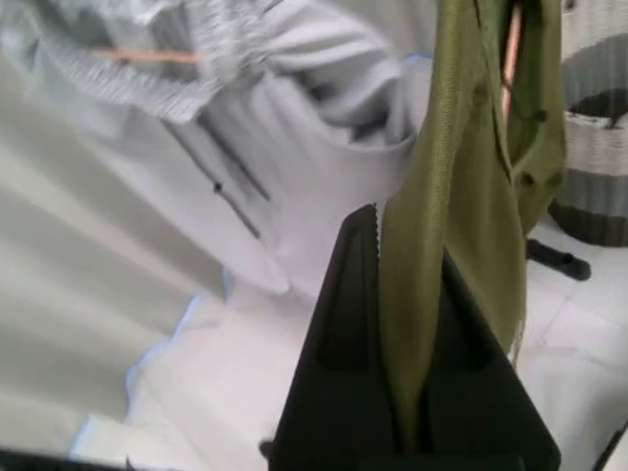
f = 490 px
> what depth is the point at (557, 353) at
39.1in
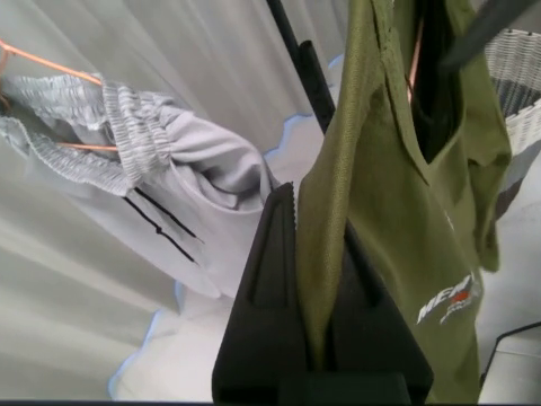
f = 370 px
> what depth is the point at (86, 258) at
42.0in
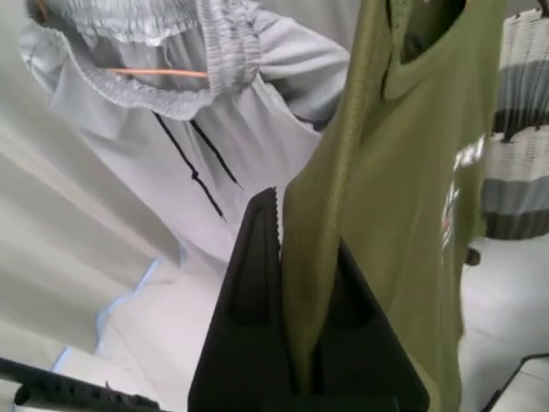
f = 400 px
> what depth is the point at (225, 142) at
16.8in
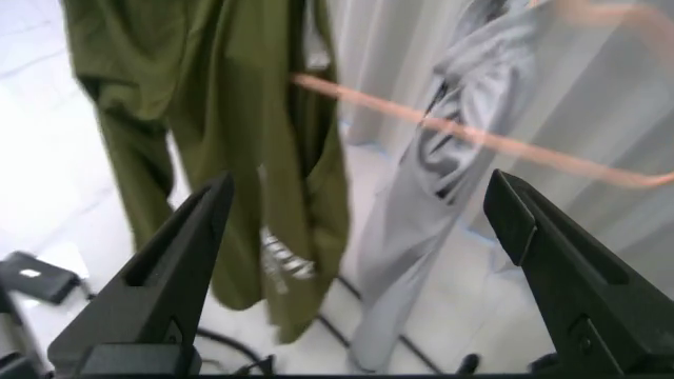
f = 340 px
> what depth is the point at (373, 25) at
47.9in
